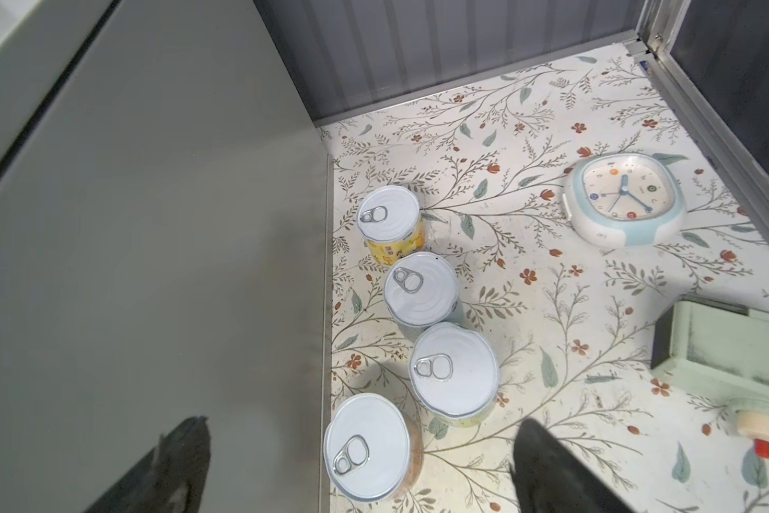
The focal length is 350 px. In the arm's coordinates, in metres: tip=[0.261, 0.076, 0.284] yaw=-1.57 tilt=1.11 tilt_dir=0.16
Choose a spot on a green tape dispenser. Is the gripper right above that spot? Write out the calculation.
Green tape dispenser: at (740, 361)
Where the gripper would land: (451, 483)
Offset right in the picture ≈ 0.217 m
Offset up in the picture ≈ 0.063 m
Picture right, in the arm's axes = (cos(yaw), sin(yaw)) = (cos(-1.57), sin(-1.57)) = (0.001, -1.000)
Picture up, in the arm's axes = (-sin(yaw), cos(yaw)) = (1.000, 0.001)
Move = offset right * picture right + offset up * picture up = 0.217 * (0.001, -1.000) + 0.063 * (1.000, 0.001) = (0.063, -0.217) m
Target = tip + move = (0.261, 0.076) + (0.063, -0.217) = (0.324, -0.141) m
Distance to move = sqrt(0.063^2 + (-0.217)^2) = 0.226 m
Lined up (within 0.02 m)? 0.226 >= 0.02, so no
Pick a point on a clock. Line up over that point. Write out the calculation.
Clock: at (623, 200)
Where the gripper would land: (451, 483)
Offset right in the picture ≈ 0.212 m
Offset up in the picture ≈ 0.224 m
Picture right, in the arm's axes = (cos(yaw), sin(yaw)) = (cos(-1.57), sin(-1.57)) = (0.001, -1.000)
Picture up, in the arm's axes = (-sin(yaw), cos(yaw)) = (1.000, 0.001)
Move = offset right * picture right + offset up * picture up = 0.212 * (0.001, -1.000) + 0.224 * (1.000, 0.001) = (0.224, -0.212) m
Target = tip + move = (0.261, 0.076) + (0.224, -0.212) = (0.485, -0.136) m
Distance to move = sqrt(0.224^2 + (-0.212)^2) = 0.308 m
Lined up to begin with (within 0.02 m)? 0.308 >= 0.02, so no
